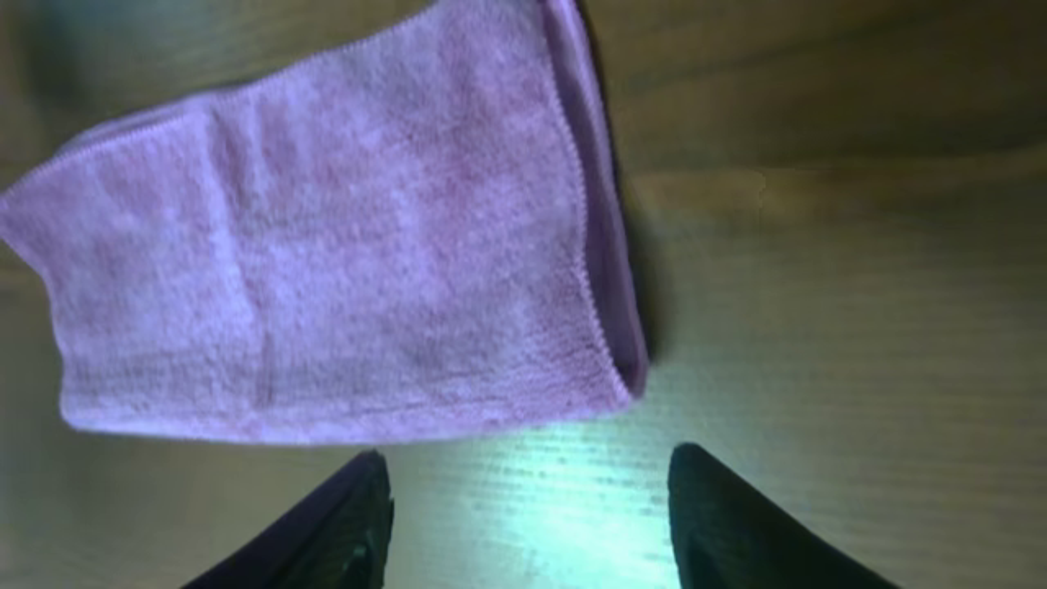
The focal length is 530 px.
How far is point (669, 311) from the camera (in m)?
0.168
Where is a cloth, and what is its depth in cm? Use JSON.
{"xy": [321, 244], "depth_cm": 20.9}
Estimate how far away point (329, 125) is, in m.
0.203
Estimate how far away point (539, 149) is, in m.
0.170
